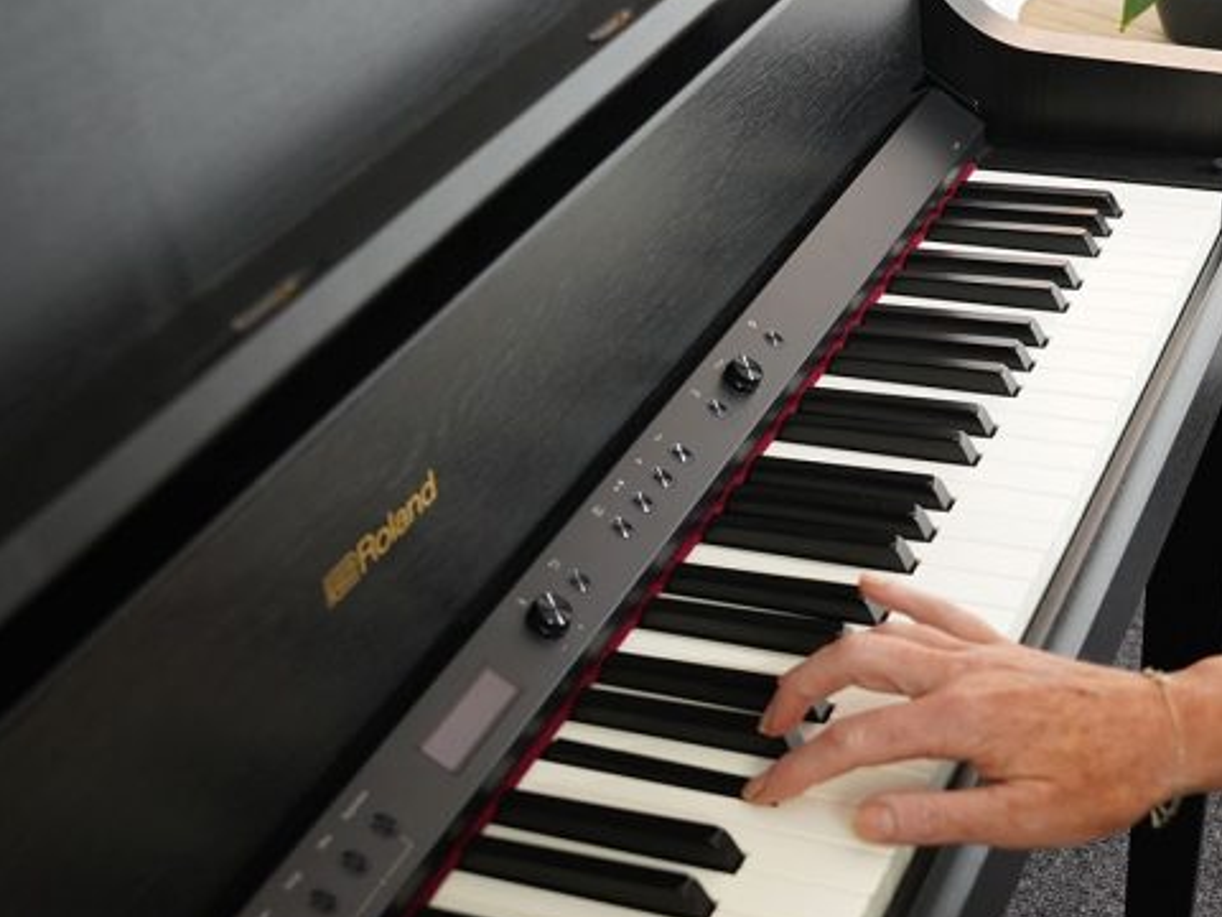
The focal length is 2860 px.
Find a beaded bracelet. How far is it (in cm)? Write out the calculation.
Position in the image: (1179, 752)
Edges: (1164, 671), (1172, 821)
Apparent size = sqrt((1172 - 1164)**2 + (821 - 671)**2) = 150 px
Actual size ~ 6.0 cm
Depth = focal length * actual size / apparent size = 2860 * 6.0 / 150 = 114.4 cm
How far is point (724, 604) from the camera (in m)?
1.084
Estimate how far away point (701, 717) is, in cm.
104.1
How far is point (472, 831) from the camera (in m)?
0.997
